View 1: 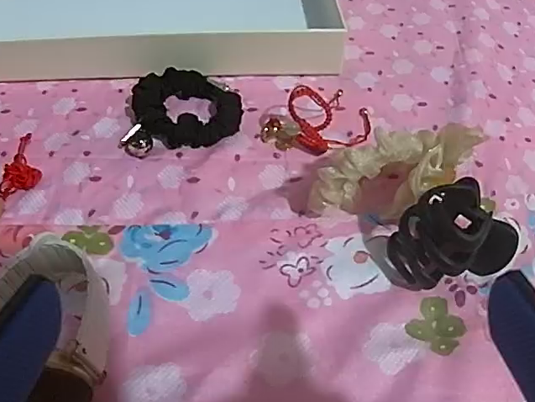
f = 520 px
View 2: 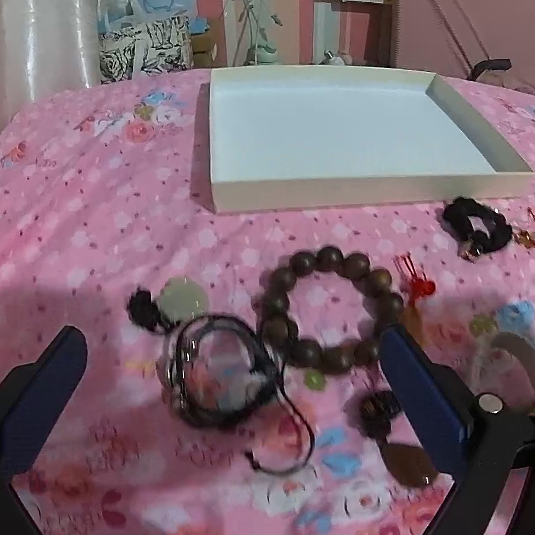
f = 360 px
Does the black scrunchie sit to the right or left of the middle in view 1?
Left
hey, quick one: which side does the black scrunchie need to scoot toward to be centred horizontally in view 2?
Left
